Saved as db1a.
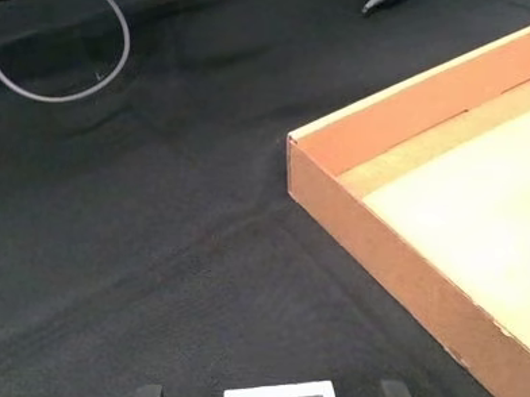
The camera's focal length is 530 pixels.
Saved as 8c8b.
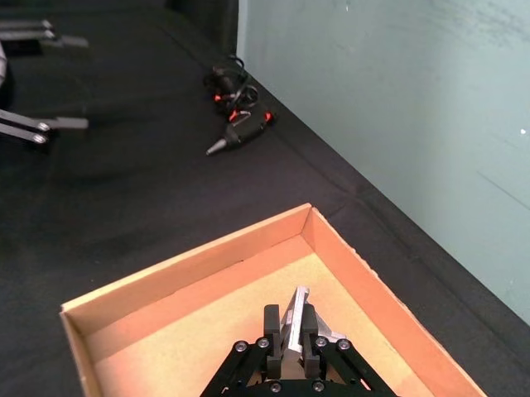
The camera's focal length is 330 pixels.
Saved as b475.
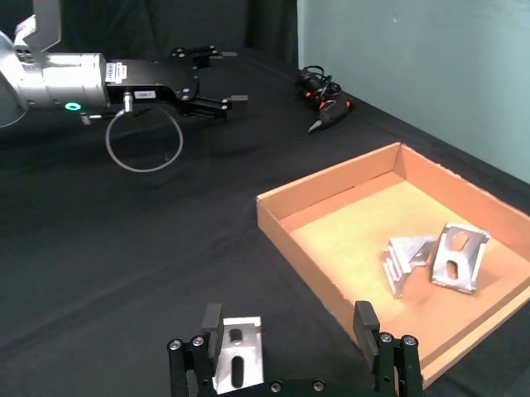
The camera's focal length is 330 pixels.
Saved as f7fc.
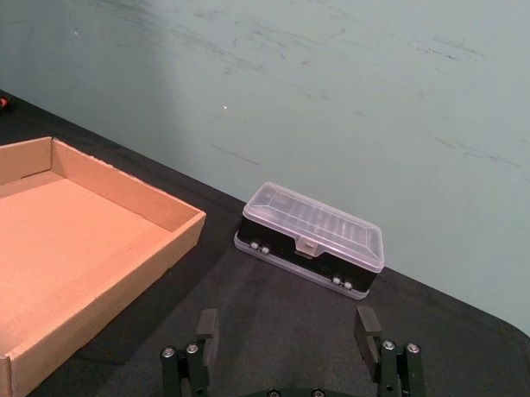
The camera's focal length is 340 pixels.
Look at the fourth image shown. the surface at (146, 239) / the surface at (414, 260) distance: 22.3 in
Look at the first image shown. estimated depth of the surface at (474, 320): 7.8 in
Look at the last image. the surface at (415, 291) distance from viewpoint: 16.6 in
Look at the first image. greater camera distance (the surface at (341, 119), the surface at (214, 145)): the surface at (214, 145)
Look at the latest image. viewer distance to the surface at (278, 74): 26.1 in
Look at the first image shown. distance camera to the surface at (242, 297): 9.6 in
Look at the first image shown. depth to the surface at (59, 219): 11.0 in
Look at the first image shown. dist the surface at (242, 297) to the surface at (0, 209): 5.8 in
